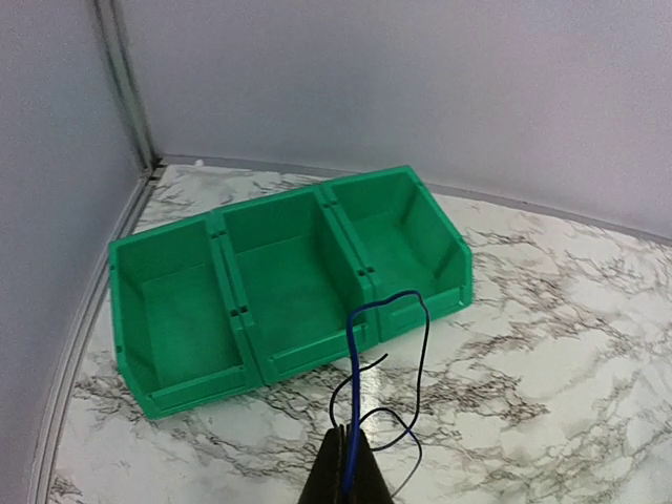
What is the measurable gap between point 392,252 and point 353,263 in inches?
4.73

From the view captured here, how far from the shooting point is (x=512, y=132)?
0.45m

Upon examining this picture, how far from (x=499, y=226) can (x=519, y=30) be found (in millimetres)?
281

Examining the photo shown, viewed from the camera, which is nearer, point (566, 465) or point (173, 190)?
point (566, 465)

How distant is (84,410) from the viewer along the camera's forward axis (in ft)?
0.96

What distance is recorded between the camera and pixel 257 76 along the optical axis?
413 mm

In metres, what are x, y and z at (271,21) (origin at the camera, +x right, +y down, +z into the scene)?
(-0.084, -0.282, 0.350)

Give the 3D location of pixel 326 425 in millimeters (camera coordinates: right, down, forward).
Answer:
(-16, 164, 323)

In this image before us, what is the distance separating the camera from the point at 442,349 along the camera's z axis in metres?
0.38

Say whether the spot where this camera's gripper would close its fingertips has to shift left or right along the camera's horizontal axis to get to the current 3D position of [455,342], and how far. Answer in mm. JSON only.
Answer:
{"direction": "right", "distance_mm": 128}

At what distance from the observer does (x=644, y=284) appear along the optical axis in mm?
471

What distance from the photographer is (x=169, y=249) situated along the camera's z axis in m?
0.36

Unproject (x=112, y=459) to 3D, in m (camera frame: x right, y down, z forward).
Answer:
(-0.236, 0.205, 0.271)

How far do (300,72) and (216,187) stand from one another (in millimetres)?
199

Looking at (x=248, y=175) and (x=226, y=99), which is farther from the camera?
(x=248, y=175)

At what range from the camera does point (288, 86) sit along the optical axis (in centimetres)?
42.6

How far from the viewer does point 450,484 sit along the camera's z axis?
0.30m

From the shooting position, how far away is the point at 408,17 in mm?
334

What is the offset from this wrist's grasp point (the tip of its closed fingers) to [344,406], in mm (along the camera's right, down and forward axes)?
(1, 96, 244)

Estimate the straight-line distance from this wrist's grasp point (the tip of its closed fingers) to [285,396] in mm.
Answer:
264

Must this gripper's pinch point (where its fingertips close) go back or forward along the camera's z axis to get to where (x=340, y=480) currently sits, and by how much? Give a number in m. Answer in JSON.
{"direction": "back", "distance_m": 0.026}

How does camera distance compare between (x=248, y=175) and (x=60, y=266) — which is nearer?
(x=60, y=266)

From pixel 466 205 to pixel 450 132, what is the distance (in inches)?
4.49

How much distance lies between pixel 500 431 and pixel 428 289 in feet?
0.62

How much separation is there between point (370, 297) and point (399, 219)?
0.17m

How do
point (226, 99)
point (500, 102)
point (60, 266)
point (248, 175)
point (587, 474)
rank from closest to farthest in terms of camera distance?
point (587, 474)
point (60, 266)
point (500, 102)
point (226, 99)
point (248, 175)

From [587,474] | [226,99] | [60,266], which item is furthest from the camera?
[226,99]
